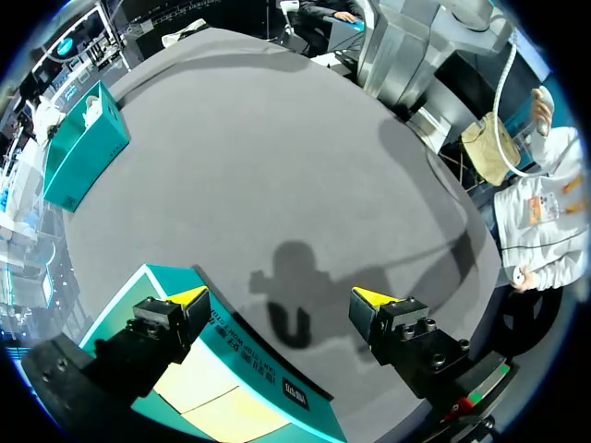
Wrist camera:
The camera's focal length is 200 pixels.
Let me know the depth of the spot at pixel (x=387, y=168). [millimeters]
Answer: Somewhere near 380 mm.
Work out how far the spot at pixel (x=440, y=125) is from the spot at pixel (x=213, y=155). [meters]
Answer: About 1.110 m apart.
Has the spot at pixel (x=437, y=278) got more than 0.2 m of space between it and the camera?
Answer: Yes
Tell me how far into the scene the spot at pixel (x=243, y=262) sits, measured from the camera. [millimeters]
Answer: 317 mm, roughly.
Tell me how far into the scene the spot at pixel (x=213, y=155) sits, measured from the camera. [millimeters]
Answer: Looks like 367 mm.
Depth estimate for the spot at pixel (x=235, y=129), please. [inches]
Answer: Somewhere near 15.2 in.
